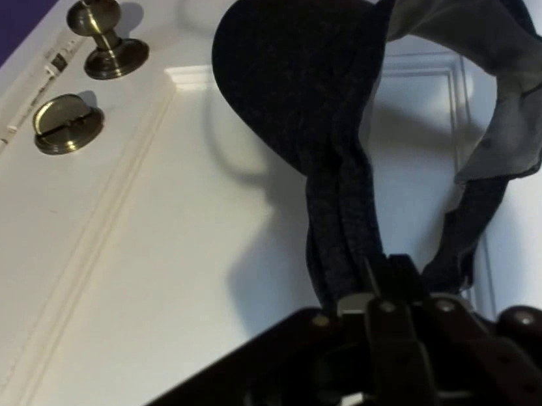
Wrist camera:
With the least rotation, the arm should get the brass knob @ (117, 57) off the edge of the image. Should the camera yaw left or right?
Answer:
right
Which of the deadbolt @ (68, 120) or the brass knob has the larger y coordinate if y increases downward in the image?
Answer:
the deadbolt
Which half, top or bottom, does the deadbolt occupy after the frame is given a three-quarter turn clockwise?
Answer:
bottom
